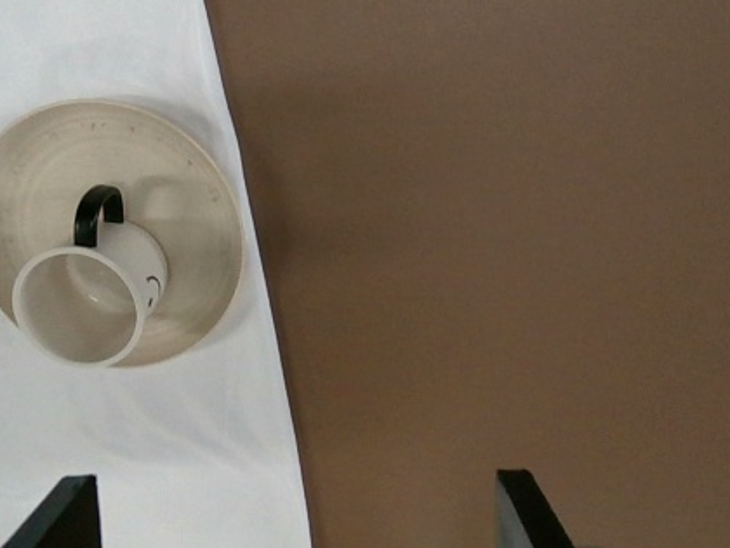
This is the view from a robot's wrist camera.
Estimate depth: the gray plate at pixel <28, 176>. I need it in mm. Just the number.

529

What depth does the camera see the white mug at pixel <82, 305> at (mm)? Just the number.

555

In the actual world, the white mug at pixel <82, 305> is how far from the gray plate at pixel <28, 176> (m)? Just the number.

0.114

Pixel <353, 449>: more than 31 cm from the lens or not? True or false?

true

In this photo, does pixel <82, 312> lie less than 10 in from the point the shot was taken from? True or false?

false

